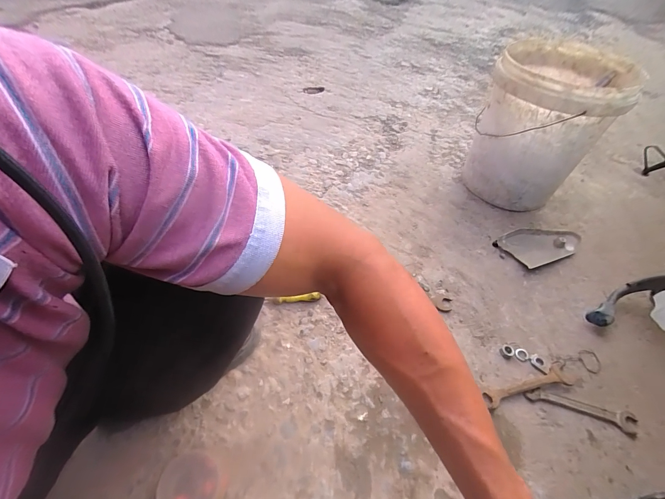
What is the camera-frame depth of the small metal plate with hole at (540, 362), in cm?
64.2
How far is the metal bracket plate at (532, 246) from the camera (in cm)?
84.7
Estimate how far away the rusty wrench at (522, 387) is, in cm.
60.2
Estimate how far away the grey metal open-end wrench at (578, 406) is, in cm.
58.3
